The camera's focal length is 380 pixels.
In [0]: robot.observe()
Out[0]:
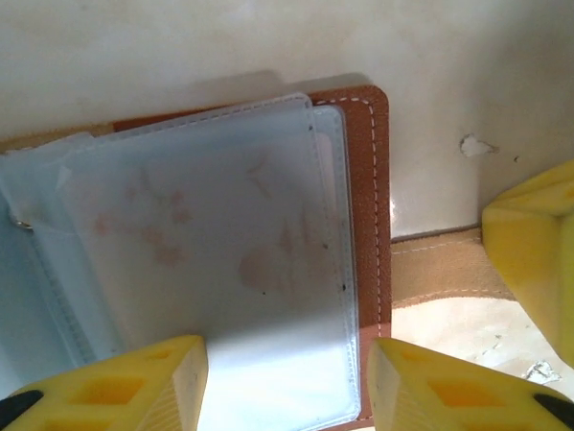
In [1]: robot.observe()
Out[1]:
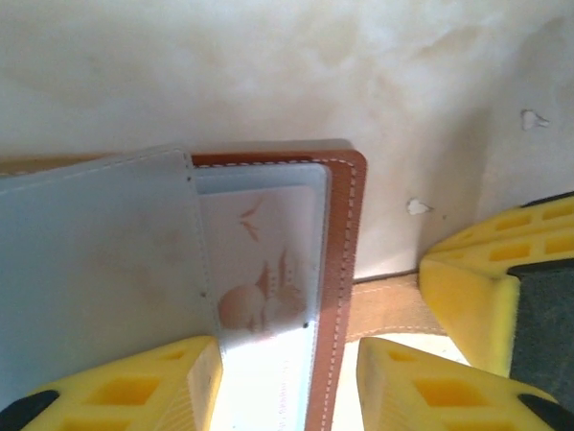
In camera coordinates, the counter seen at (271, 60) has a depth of 0.082 m.
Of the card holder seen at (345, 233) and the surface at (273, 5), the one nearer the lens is the surface at (273, 5).
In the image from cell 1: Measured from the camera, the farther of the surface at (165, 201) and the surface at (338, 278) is the surface at (338, 278).
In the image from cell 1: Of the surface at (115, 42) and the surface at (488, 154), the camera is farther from the surface at (488, 154).
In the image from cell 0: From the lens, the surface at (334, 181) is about 0.088 m away.
